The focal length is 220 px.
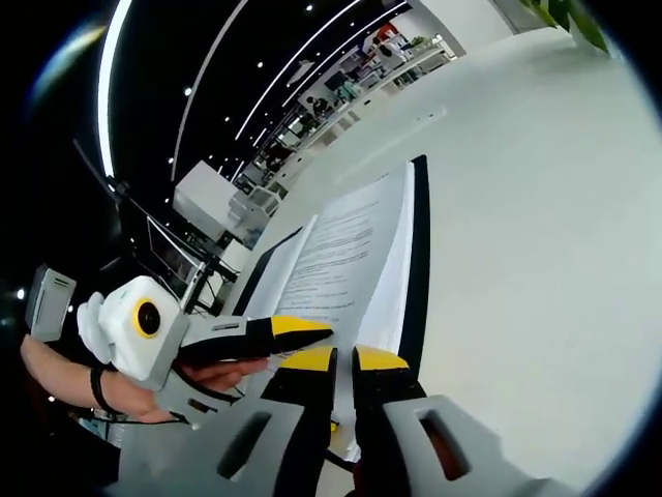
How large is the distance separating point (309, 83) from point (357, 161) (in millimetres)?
5989

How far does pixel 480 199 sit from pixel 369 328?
128 millimetres

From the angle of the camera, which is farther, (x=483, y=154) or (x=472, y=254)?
(x=483, y=154)

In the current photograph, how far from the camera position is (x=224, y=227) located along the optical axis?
156.69 inches

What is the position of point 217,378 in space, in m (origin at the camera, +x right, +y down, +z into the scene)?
(-0.111, 0.114, 0.153)

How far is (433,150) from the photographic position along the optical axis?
0.234 m

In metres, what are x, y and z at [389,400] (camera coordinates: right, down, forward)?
(0.017, 0.051, 0.062)

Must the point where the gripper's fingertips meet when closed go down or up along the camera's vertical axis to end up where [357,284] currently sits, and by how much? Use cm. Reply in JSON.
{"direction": "up", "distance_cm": 3.6}

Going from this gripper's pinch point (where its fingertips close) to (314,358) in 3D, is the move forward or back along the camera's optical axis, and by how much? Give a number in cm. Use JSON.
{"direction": "back", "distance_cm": 3.1}

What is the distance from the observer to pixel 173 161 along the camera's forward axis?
9.664 ft

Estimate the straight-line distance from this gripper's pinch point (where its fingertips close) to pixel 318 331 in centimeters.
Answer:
4.4

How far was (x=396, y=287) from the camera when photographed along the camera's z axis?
148 mm

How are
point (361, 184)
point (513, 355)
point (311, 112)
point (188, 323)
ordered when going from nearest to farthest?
point (513, 355) → point (188, 323) → point (361, 184) → point (311, 112)

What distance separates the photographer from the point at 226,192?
13.816ft

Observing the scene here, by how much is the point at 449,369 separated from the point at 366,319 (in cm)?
6.9

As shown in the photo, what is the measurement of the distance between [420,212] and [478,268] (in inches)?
3.40

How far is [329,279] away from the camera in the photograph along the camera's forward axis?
0.718 feet

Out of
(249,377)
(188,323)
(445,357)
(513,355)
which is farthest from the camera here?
(249,377)

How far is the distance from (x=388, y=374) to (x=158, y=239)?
79.7 cm

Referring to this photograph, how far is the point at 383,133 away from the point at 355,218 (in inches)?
12.20

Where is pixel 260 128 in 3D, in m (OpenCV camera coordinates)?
(-2.079, -3.258, 4.793)

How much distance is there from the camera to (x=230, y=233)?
407.3 centimetres

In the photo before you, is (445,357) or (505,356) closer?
(505,356)

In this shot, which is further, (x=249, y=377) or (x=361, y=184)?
(x=361, y=184)

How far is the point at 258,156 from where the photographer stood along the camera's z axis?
491.7cm

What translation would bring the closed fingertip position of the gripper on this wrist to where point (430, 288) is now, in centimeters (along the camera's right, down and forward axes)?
(5.6, -3.9, 0.9)

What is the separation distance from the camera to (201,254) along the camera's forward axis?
653mm
